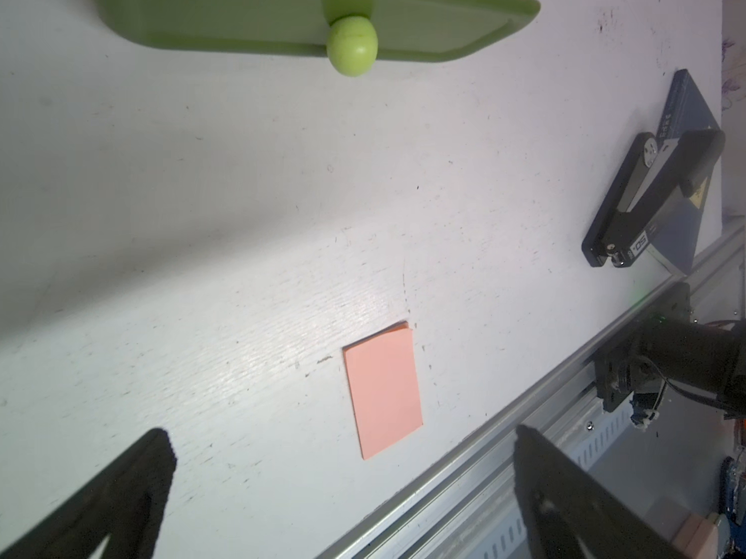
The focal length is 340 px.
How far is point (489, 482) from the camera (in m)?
0.293
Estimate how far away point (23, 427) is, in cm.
14.4
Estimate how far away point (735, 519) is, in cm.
62.0
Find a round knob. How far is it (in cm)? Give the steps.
Position in the image: (353, 42)
Opposite edges: (326, 46), (377, 46)
Size in pixels = 377 − 326 = 51 px
Actual size ≈ 2.3 cm
Distance from the camera = focal length × actual size ÷ size in pixels = 340 × 2.3 ÷ 51 = 15.3 cm
